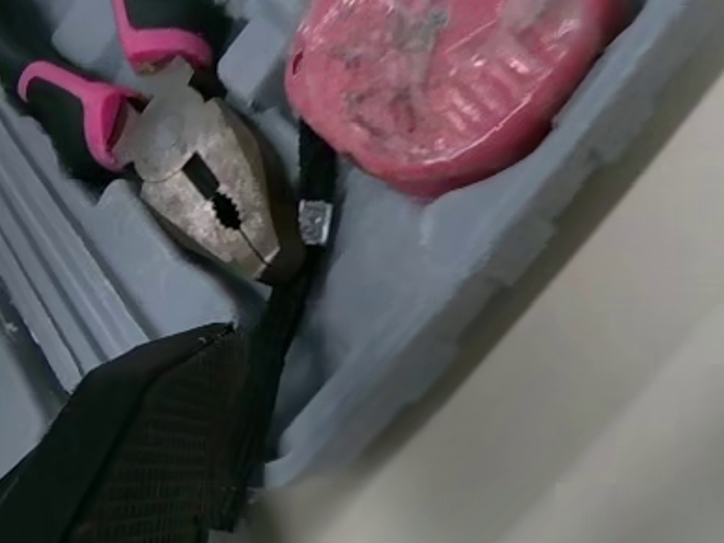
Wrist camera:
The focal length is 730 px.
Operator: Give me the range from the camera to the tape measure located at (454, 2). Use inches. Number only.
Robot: 4.7
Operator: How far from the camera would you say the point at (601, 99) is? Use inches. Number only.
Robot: 4.0
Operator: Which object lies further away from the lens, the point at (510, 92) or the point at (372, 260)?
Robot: point at (372, 260)
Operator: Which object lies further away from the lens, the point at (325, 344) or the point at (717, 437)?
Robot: point at (325, 344)
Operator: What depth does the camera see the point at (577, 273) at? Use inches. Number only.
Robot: 4.6
